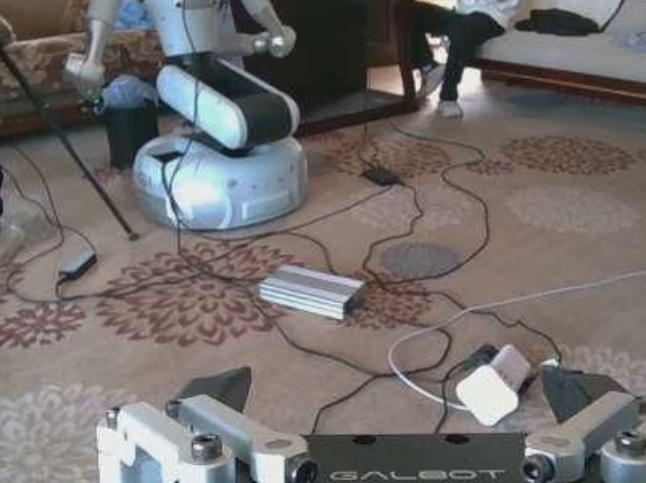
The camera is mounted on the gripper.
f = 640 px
Operator: how wide is the white adapter, more than 0.074 m?
Robot: yep
